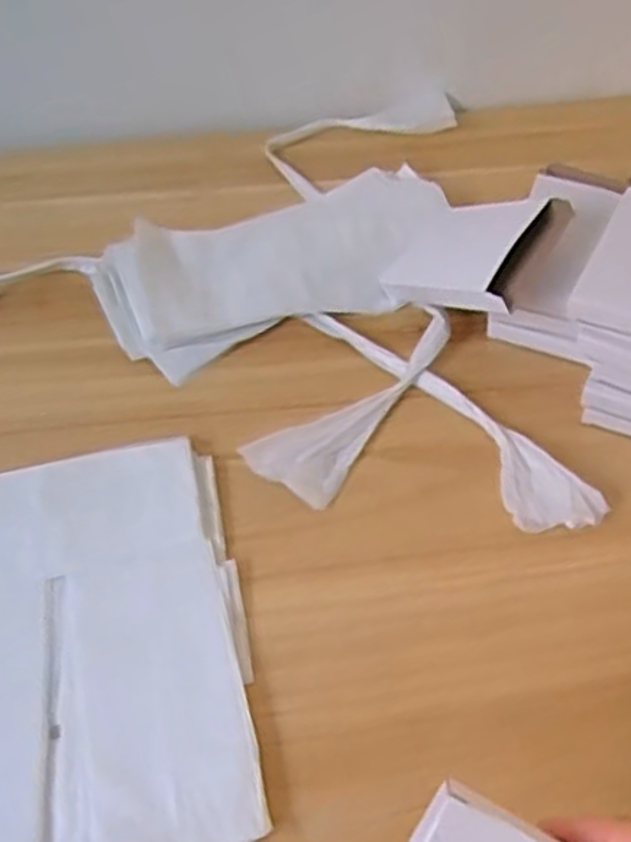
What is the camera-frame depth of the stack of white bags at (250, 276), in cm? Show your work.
Edge pixels: (109, 319), (448, 203)
Real size across the line of sight ~ 27.2 cm
Size in pixels = sqrt((448 - 109)**2 + (319 - 203)**2) = 358 px
Focal length ~ 890 px
Distance = focal length * real size / size in pixels = 890 * 27.2 / 358 = 67.6 cm
